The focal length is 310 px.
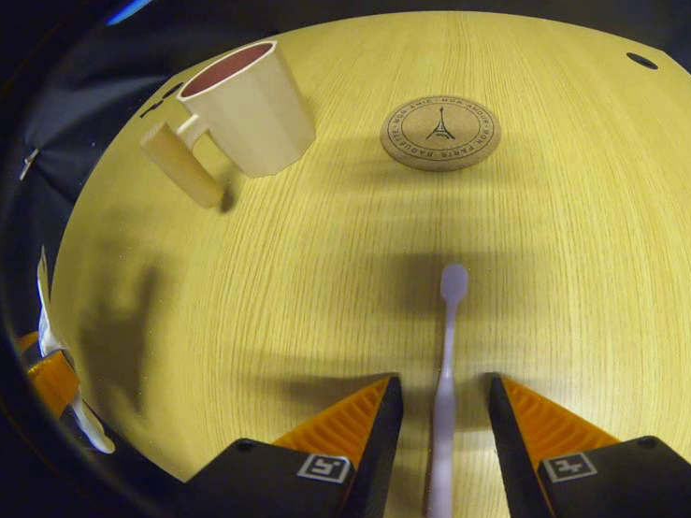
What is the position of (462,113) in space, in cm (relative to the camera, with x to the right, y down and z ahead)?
(8.6, -13.5, 20.4)

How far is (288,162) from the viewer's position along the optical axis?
229 mm

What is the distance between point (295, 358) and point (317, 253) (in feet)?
0.245

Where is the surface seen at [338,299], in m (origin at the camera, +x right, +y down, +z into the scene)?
(-0.004, 0.027, 0.177)

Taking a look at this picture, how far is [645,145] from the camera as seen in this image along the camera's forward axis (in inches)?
5.47

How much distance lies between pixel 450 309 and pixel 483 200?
0.270 feet

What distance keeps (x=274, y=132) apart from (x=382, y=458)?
0.730 ft

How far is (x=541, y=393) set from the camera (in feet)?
0.387

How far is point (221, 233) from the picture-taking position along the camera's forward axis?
232mm

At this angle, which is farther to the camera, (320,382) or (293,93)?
(293,93)

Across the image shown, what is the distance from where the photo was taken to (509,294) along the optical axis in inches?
5.66

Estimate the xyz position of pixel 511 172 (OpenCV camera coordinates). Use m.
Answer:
(0.108, -0.067, 0.171)

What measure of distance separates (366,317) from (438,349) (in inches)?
1.76

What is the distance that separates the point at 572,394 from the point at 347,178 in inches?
8.39

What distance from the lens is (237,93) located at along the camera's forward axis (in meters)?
0.155

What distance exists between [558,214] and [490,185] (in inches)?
1.96

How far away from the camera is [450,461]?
0.386ft

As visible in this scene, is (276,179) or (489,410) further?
(276,179)

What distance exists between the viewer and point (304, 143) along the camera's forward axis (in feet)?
0.740

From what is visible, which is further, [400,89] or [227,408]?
[400,89]

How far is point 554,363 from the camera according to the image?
121 millimetres
